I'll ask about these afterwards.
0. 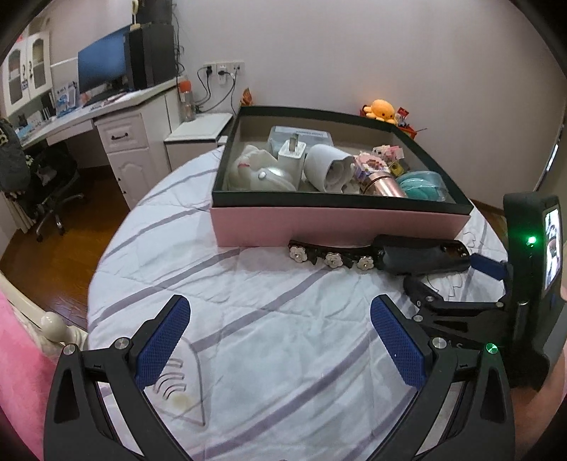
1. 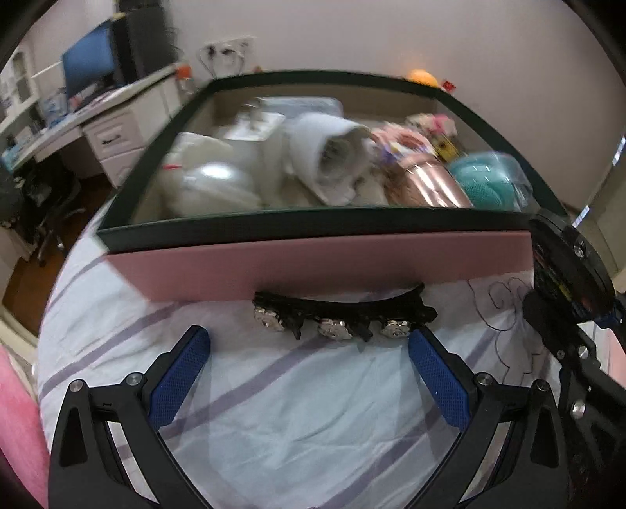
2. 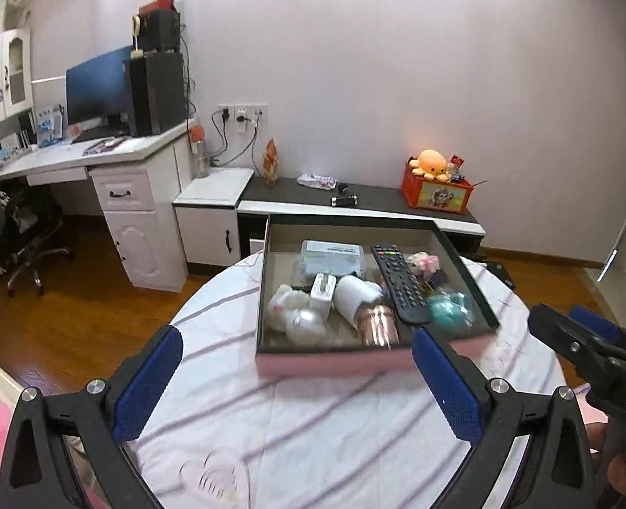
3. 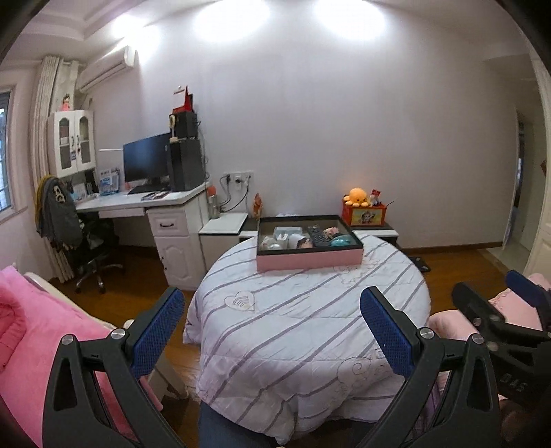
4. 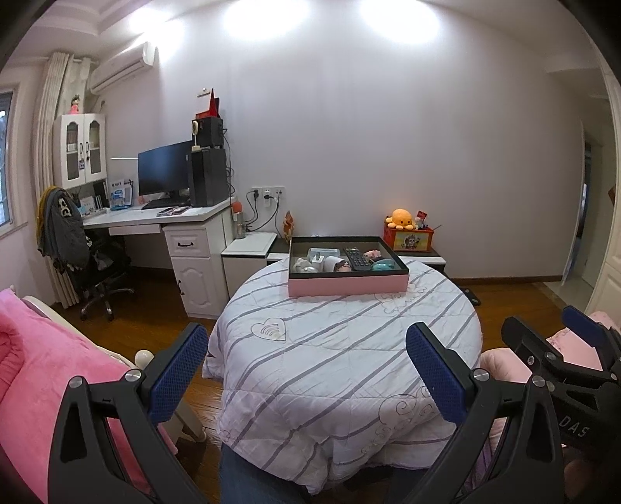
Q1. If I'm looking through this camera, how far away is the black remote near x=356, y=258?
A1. 61 centimetres

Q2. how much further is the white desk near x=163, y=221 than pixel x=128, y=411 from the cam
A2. 118 centimetres

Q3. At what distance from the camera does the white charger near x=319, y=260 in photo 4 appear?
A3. 58 centimetres

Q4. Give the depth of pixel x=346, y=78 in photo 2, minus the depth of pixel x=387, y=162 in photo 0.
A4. 83 centimetres

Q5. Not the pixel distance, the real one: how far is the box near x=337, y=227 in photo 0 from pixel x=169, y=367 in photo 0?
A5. 17 centimetres

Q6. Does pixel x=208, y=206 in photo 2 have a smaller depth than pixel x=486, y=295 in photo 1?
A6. nope

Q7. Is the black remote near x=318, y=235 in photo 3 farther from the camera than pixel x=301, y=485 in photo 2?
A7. yep

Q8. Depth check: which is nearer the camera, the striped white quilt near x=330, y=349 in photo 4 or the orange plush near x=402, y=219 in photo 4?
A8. the striped white quilt

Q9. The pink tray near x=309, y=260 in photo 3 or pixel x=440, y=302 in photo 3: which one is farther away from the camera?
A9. pixel x=440, y=302 in photo 3

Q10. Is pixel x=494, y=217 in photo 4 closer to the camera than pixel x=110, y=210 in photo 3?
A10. nope

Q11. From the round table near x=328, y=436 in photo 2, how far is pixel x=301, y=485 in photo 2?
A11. 6 centimetres

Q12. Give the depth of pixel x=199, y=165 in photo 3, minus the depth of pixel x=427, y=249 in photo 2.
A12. 109 centimetres

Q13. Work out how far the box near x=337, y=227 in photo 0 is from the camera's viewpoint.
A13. 18 centimetres

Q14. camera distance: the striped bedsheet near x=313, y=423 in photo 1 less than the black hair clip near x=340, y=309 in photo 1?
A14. yep

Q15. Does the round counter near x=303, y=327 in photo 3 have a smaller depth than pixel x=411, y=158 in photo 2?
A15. yep

